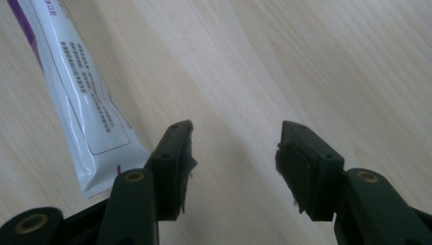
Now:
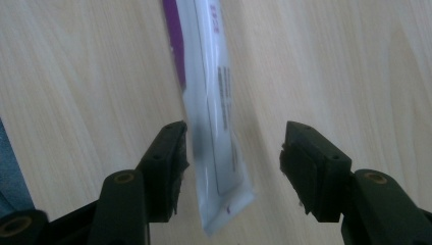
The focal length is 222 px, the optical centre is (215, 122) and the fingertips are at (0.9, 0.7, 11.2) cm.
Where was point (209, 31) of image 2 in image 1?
[47, 15]
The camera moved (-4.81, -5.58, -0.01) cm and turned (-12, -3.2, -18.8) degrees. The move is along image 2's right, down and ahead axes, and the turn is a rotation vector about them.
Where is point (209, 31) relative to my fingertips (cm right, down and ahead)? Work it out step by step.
Same point in image 1: (47, 15)
Lens distortion: small
With the camera's turn undone = (47, 15) rotated by (12, 3.2, 18.8) degrees = (96, -99)
Parallax in y = -99 - 31 = -130 px
Pixels from centre = -99 - 122 = -221 px
Depth = (focal length · move down - pixels from centre · move ahead) / parallax = (222 · (-5.58) - (-221) · (-0.01)) / (-130) = (-1238.76 - 2.21) / (-130) = -1240.97 / (-130) = 9.5 cm
Right of the camera = (x - centre x) · depth / focal length = (209 - 215) · 9.5 / 222 = -0.3 cm
Down from the camera = (y - centre y) · depth / focal length = (31 - 122) · 9.5 / 222 = -3.9 cm
From the fingertips = (right, down, depth) - fingertips = (-0.3, -3.9, 9.5) - (0.9, 0.7, 11.2) = (-1.2, -4.6, -1.7) cm
Would the fingertips close on that exact spot? no
